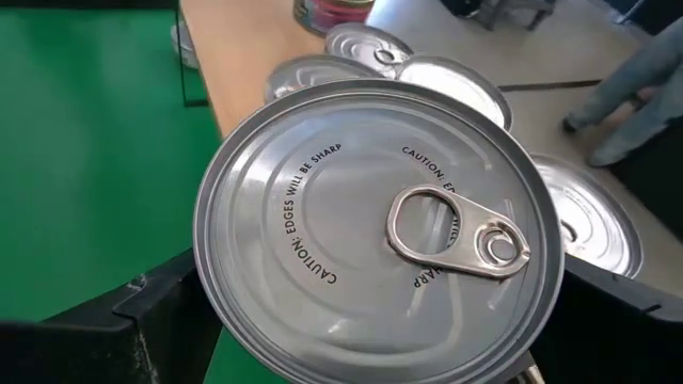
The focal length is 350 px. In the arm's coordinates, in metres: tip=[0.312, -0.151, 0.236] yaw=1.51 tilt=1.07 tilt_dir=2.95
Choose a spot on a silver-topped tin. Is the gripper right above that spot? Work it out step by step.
Silver-topped tin: pixel (363, 224)
Spot straight below the gripper: (374, 251)
Offset right in the picture ≈ -0.012 m
Offset up in the picture ≈ -0.008 m (as if seen from straight overhead; perspective puts the point's pixel above the landing spot)
Picture right, in the arm's axes = (cos(yaw), sin(yaw)) = (cos(1.51), sin(1.51)) = (0.061, 0.998)
Picture up, in the arm's axes = (-sin(yaw), cos(yaw)) = (-0.998, 0.061)
Move = offset right · picture right + offset up · picture up = -0.012 · (0.061, 0.998) + (-0.008) · (-0.998, 0.061) = (0.007, -0.012) m
Target = tip + move = (0.312, -0.151) + (0.007, -0.012) = (0.319, -0.163) m
Distance to move = √(0.007² + (-0.012)²) = 0.014 m
Lined up (within 0.02 m)? 0.014 < 0.02, so yes
